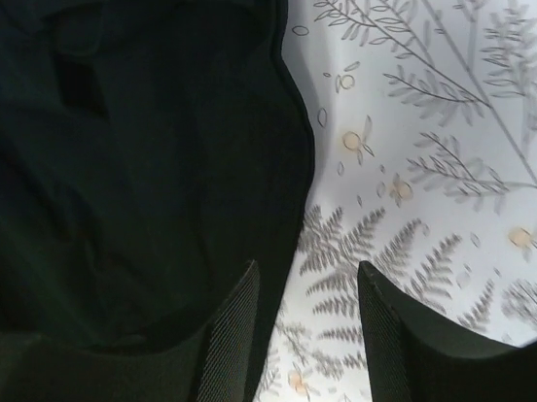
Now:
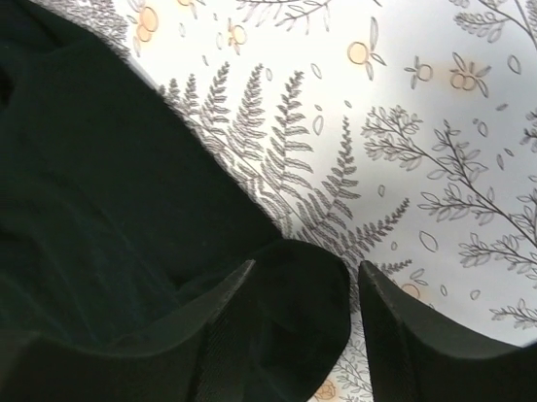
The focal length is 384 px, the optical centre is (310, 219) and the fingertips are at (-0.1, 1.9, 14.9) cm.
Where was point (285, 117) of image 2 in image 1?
[431, 267]
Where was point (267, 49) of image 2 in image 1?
[430, 209]
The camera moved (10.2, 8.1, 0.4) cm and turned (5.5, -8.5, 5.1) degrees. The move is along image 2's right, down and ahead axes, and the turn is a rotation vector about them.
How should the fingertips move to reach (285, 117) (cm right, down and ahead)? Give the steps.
In image 1: (431, 267)
Lens distortion: small
Without the rotation = (431, 267) rotated by (-5.5, 8.5, -5.1) degrees = (506, 295)
Parallax in x = 506 - 285 = 221 px
Pixels from centre = 506 - 310 = 196 px
Depth = (focal length · move right - pixels from centre · move ahead) / parallax = (384 · 10.2 - 196 · 0.4) / 221 = (3916.8 - 78.4) / 221 = 3838.4 / 221 = 17.4 cm
Right of the camera = (x - centre x) · depth / focal length = (285 - 310) · 17.4 / 384 = -1.1 cm
Down from the camera = (y - centre y) · depth / focal length = (117 - 219) · 17.4 / 384 = -4.6 cm
From the fingertips = (right, down, depth) - fingertips = (-1.1, -4.6, 17.4) - (-0.1, 1.9, 14.9) = (-1.0, -6.5, 2.5) cm
Between the fingers? no
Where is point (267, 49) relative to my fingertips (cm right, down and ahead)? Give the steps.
In image 1: (430, 209)
Lens distortion: small
Without the rotation = (430, 209) rotated by (-5.5, 8.5, -5.1) degrees = (496, 232)
Parallax in x = 496 - 267 = 229 px
Pixels from centre = 496 - 310 = 186 px
Depth = (focal length · move right - pixels from centre · move ahead) / parallax = (384 · 10.2 - 186 · 0.4) / 229 = (3916.8 - 74.4) / 229 = 3842.4 / 229 = 16.8 cm
Right of the camera ≈ -1.9 cm
Down from the camera ≈ -7.6 cm
From the fingertips = (right, down, depth) - fingertips = (-1.9, -7.6, 16.8) - (-0.1, 1.9, 14.9) = (-1.8, -9.5, 1.9) cm
Between the fingers? no
